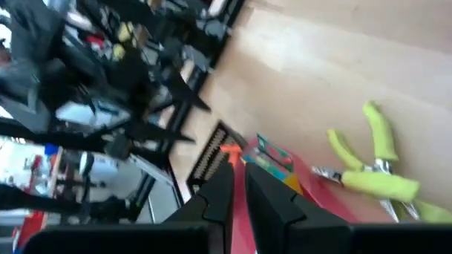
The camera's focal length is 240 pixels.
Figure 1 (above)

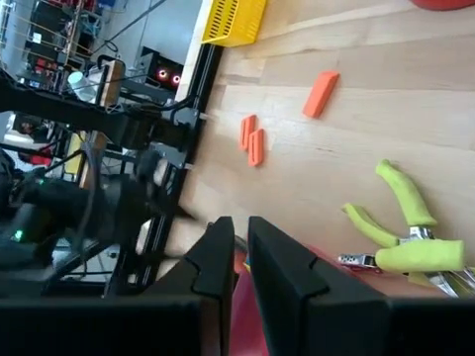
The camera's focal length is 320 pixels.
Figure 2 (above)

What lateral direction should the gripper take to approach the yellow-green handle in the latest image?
right
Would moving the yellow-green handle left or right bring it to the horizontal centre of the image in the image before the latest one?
left
